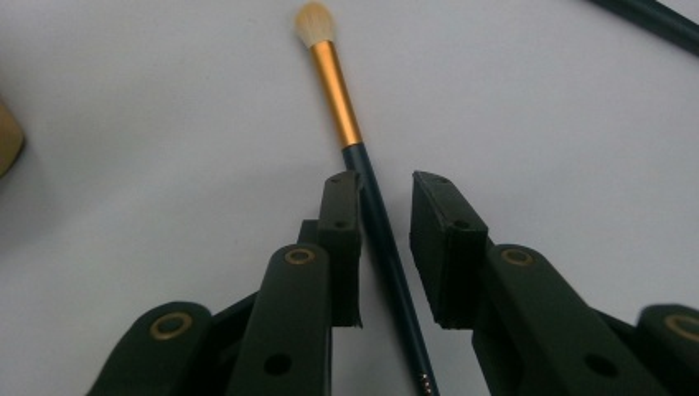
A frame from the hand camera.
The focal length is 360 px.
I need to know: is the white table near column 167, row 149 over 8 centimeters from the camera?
yes
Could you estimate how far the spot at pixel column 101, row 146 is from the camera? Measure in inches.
4.5
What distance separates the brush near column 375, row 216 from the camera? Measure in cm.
10.7
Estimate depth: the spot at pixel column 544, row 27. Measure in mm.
124
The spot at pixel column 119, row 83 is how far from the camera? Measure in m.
0.115
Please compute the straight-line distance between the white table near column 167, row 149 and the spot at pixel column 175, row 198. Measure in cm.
1.6
